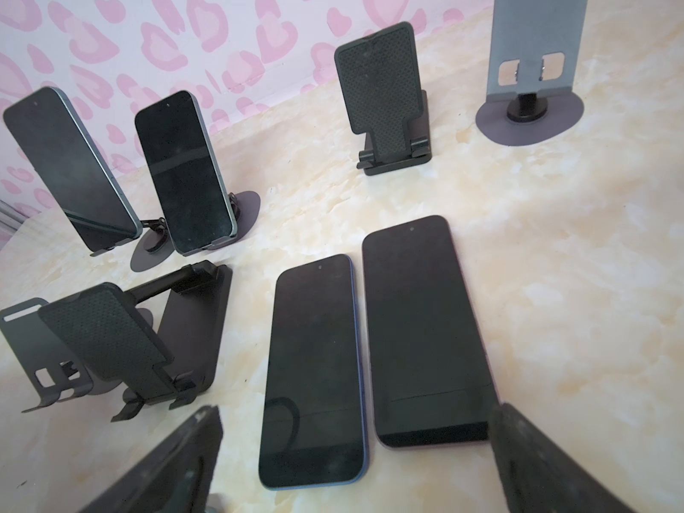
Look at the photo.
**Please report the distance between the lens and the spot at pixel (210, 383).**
23.4 centimeters

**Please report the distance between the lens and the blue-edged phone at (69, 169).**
30.4 centimeters

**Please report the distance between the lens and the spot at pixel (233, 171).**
41.8 centimeters

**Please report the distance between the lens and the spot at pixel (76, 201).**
31.6 centimeters

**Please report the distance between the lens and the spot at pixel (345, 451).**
16.7 centimeters

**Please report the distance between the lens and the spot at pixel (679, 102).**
21.0 centimeters

